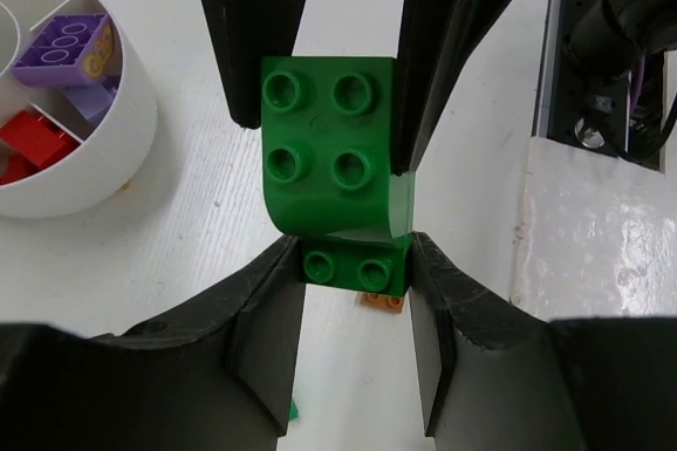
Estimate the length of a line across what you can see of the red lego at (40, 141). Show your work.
True span ≈ 3.4 cm
Edge pixels: (13, 118), (60, 158)
Span in the image = √((60 - 13)² + (158 - 118)²) = 62 px
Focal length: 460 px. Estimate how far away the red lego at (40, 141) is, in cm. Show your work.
Depth = focal length × true span / span in the image = 460 × 3.4 / 62 = 25.2 cm
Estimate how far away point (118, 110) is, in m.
0.264
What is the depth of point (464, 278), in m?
0.101
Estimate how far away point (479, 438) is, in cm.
6.1
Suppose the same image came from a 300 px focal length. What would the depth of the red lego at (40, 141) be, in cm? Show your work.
Depth = focal length × true span / span in the image = 300 × 3.4 / 62 = 16.5 cm
